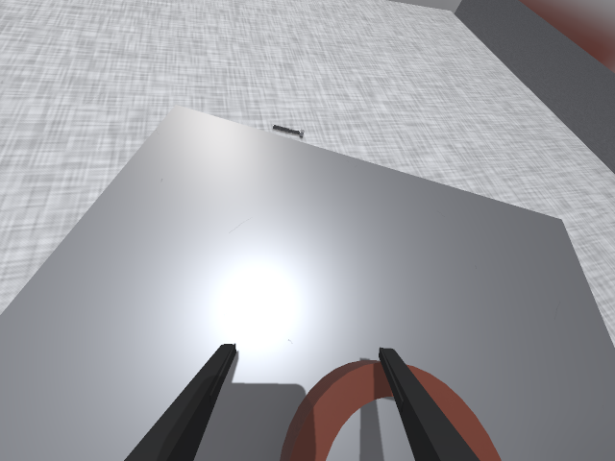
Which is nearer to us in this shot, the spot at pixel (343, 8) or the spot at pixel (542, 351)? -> spot at pixel (542, 351)
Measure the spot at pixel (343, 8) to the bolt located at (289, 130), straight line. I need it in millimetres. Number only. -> 332
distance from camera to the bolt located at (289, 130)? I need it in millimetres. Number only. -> 216
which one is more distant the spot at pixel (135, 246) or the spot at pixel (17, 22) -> spot at pixel (17, 22)
